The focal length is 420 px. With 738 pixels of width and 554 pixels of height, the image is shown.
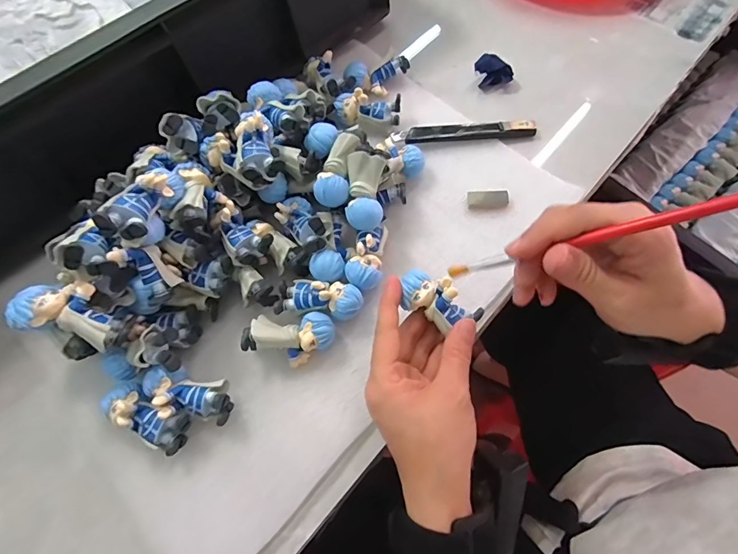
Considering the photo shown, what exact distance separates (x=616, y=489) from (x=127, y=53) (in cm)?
55.1

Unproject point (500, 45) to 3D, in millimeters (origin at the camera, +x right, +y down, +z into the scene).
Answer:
(136, -239, 412)

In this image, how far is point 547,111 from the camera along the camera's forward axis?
0.39 metres

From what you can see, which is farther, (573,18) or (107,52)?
(573,18)

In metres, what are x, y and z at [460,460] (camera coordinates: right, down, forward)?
(0.053, 0.104, 0.242)

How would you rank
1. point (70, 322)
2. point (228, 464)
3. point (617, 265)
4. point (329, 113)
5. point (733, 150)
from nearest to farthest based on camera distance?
point (617, 265), point (70, 322), point (228, 464), point (329, 113), point (733, 150)

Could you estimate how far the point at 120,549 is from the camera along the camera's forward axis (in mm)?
294

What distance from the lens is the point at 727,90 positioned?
57.2 centimetres

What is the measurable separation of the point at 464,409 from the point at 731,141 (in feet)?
2.02

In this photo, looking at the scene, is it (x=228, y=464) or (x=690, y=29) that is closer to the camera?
(x=228, y=464)

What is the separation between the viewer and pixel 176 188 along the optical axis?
0.29m

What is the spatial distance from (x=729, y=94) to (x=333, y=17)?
23.31 inches

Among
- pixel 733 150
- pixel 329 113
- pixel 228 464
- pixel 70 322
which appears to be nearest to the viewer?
pixel 70 322

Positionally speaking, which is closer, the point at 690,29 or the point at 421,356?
the point at 421,356

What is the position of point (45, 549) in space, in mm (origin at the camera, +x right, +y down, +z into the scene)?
(-211, 178, 301)

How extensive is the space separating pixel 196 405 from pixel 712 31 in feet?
1.95

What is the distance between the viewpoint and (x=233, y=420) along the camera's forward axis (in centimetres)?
31.1

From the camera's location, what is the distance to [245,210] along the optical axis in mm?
355

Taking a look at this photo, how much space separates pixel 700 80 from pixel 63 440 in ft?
2.86

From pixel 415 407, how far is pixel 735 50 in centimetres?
77.5

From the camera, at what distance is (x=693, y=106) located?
574 millimetres

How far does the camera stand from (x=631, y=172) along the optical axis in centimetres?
54.8

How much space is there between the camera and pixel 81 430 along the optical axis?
0.32 meters
